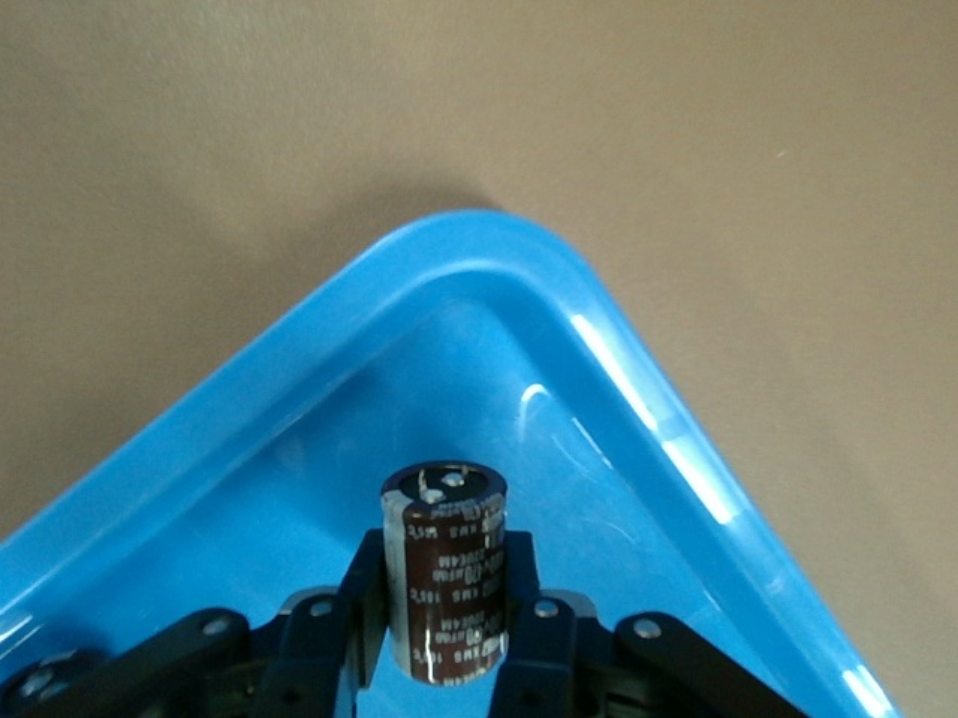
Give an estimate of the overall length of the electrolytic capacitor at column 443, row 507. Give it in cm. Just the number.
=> 5.1
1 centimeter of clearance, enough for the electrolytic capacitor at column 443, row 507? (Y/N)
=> N
